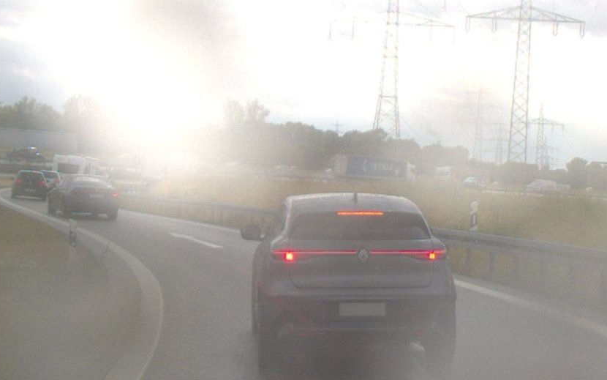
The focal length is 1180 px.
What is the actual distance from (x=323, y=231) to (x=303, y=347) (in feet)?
2.91

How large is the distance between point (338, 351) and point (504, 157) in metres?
13.9

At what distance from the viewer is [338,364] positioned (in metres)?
9.45

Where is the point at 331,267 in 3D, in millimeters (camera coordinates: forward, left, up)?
(9491, -229, -594)

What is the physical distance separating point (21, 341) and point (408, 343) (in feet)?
15.2

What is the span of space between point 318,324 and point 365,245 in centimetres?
72

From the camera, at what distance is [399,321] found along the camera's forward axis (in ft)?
31.1

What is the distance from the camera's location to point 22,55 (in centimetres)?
3591

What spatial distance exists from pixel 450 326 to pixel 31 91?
28002 millimetres

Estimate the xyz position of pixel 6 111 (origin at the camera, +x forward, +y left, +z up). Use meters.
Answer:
(35.63, 8.68, 2.18)

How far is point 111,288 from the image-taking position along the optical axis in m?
18.9

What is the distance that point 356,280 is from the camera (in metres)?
9.50

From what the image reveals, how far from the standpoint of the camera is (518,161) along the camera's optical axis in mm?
22697

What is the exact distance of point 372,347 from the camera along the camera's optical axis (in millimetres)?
9446

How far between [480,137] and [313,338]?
46.1ft

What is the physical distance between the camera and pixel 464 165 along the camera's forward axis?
22897 millimetres

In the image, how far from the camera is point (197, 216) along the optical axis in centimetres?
4877

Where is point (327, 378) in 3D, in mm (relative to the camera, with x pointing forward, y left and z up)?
(9417, -195, -1429)

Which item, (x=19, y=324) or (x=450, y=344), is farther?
(x=19, y=324)

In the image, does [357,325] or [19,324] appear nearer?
[357,325]
